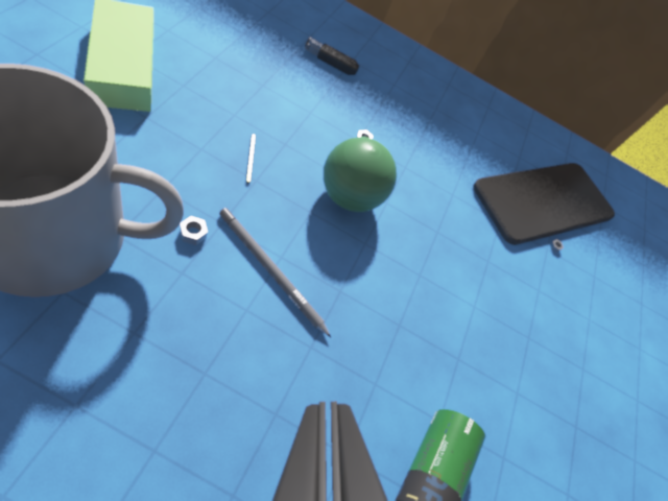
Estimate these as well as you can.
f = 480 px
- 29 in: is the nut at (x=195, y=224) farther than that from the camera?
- No
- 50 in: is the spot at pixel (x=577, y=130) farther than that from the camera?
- No
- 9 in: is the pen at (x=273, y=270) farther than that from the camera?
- Yes
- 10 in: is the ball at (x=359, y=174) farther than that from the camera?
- Yes
